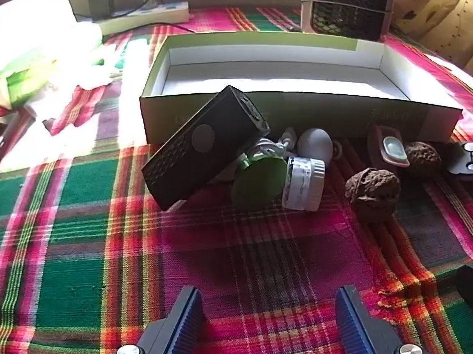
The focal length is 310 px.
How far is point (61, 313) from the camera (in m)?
0.11
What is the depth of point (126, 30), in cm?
39.4
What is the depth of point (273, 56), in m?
0.29
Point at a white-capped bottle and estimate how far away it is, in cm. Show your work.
Position in the image: (304, 183)
Endpoints: (299, 211), (308, 157)
Span in pixels = √((308 - 299)² + (211 - 157)²) = 55 px
True span ≈ 2.7 cm
Distance = focal length × true span / span in pixels = 310 × 2.7 / 55 = 15.2 cm
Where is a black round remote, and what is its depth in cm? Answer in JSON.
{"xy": [468, 164], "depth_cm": 18.5}
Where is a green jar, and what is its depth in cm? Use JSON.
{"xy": [261, 184], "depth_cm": 14.7}
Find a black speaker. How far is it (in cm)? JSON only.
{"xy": [204, 147], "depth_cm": 13.1}
